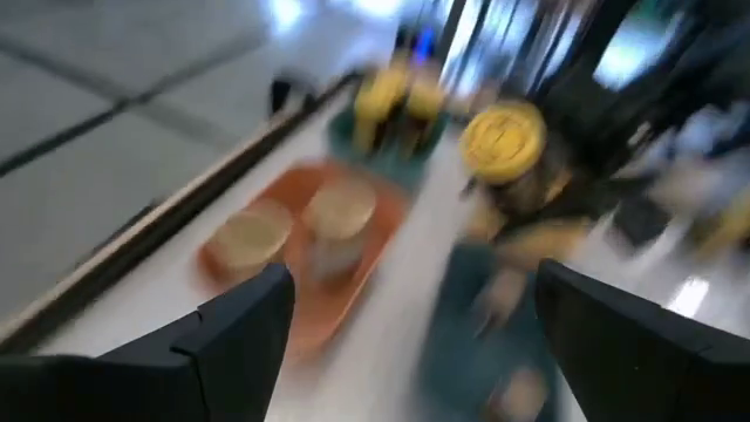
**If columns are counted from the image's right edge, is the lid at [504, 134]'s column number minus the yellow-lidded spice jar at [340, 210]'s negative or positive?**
negative

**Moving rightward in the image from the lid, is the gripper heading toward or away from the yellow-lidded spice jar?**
away from

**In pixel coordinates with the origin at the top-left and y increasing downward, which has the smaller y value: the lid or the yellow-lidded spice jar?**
the lid

